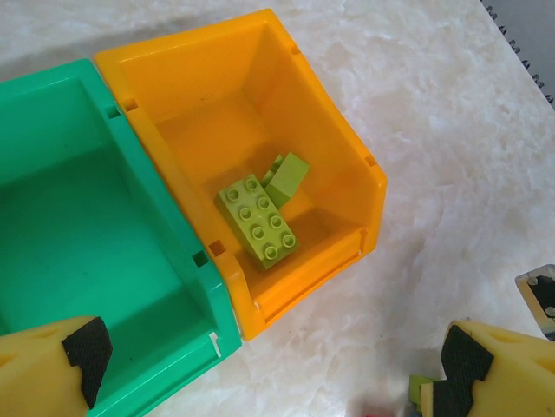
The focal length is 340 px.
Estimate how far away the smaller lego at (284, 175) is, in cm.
25.0
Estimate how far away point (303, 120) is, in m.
0.243
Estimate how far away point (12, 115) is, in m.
0.173
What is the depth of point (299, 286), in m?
0.224
